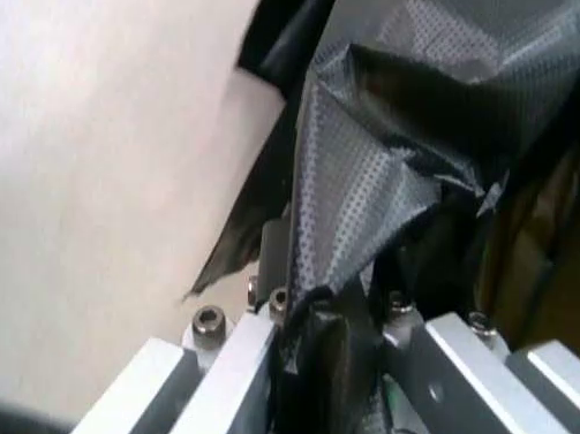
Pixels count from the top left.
Q: How far is point 87,60 from where the picture was taken?
[a] 123 mm
[b] 269 mm
[c] 26 mm
[d] 56 mm
A: [b] 269 mm
Q: How far is point 434,359 from where the picture was taken?
[a] 156 mm
[b] 79 mm
[c] 111 mm
[d] 218 mm
A: [b] 79 mm
Q: How far is point 12,222 from where the picture was taken?
[a] 613 mm
[b] 311 mm
[c] 1211 mm
[d] 2392 mm
A: [b] 311 mm
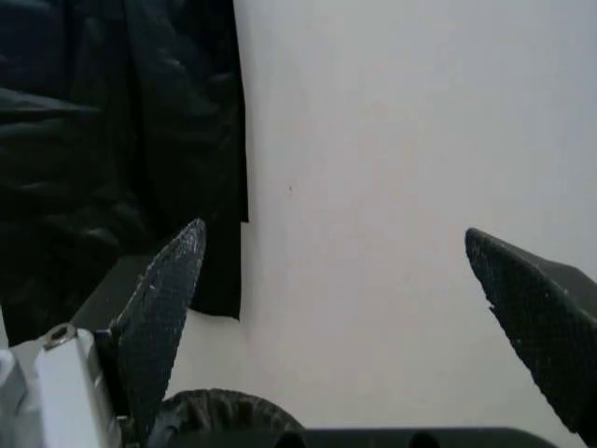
Q: How far is point 435,48 from where the picture was taken?
[a] 236 mm
[b] 374 mm
[c] 938 mm
[d] 592 mm
A: [b] 374 mm
Q: How far is point 447,146 from where the picture was taken?
[a] 621 mm
[b] 396 mm
[c] 973 mm
[d] 1527 mm
A: [b] 396 mm
Q: How far is point 377,213 from where the picture was taken?
[a] 774 mm
[b] 422 mm
[c] 2602 mm
[d] 1419 mm
A: [b] 422 mm
